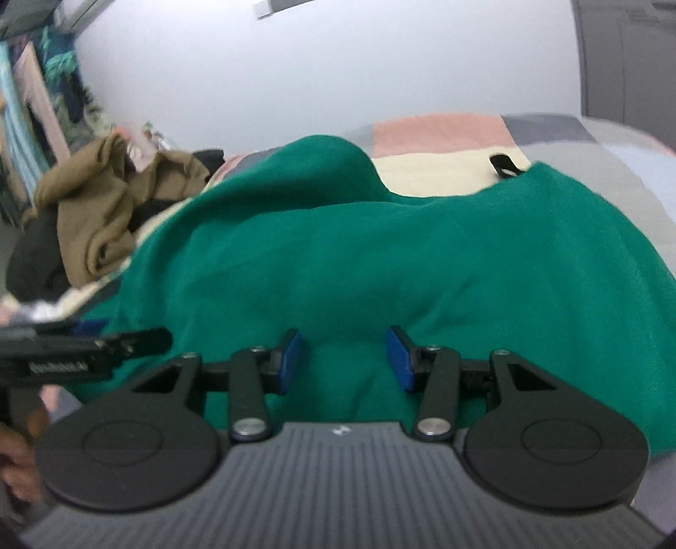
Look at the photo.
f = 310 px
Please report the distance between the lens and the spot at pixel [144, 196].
563 mm

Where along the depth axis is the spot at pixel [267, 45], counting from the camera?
1228 mm

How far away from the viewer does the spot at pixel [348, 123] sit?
1459 mm

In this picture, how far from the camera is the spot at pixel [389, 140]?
477 mm

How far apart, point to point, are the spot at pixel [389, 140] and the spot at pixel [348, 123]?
1108 mm

